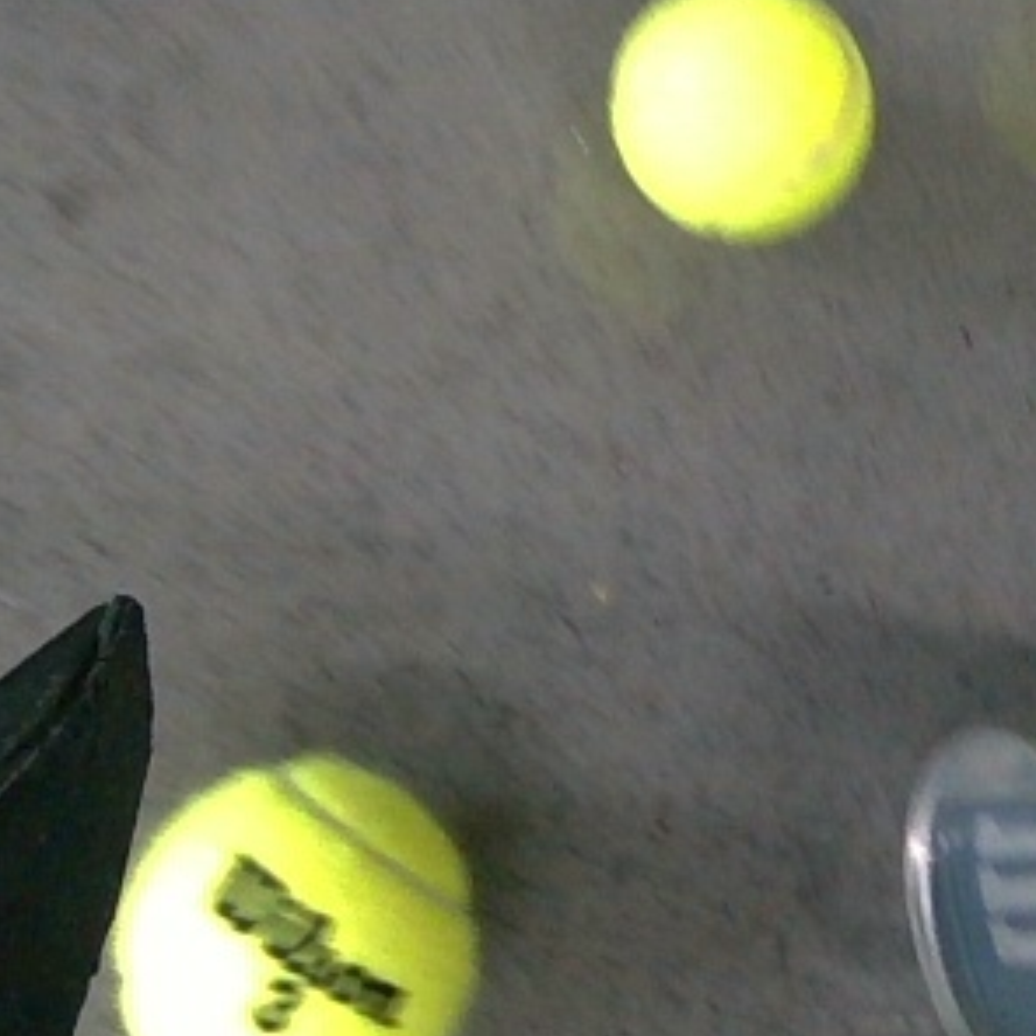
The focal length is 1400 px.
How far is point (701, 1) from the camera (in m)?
0.373
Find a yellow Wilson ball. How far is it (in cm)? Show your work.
Pixel: (295, 953)
Edge pixels: (118, 970), (471, 919)
Size in pixels = √((471 − 118)² + (970 − 919)²) = 357 px
Real size ≈ 7.1 cm
Depth = focal length × real size ÷ size in pixels = 1400 × 7.1 ÷ 357 = 27.8 cm
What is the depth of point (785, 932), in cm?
35.3
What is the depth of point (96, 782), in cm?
9.0
